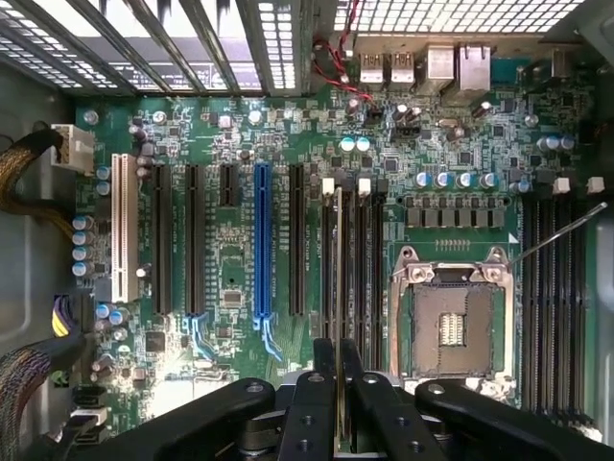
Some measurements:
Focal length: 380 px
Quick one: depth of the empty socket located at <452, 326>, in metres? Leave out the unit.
0.232
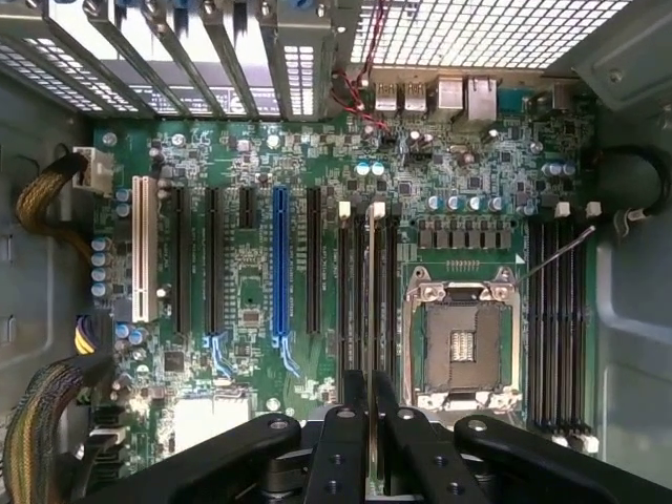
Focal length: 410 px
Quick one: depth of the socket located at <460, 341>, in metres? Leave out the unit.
0.266
